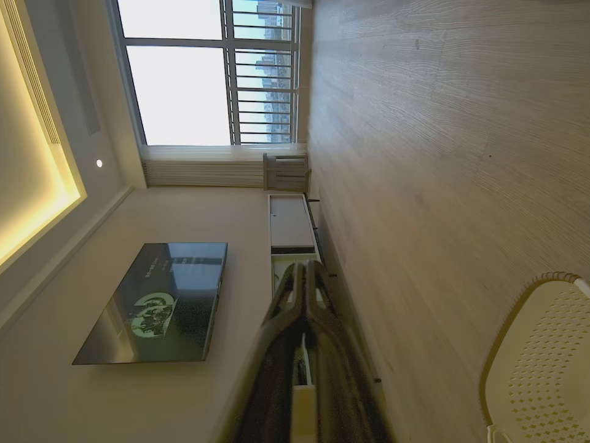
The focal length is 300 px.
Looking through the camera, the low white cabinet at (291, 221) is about 2.46 meters away.
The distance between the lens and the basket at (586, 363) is 0.42 meters.
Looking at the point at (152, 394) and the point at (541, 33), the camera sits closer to the point at (541, 33).
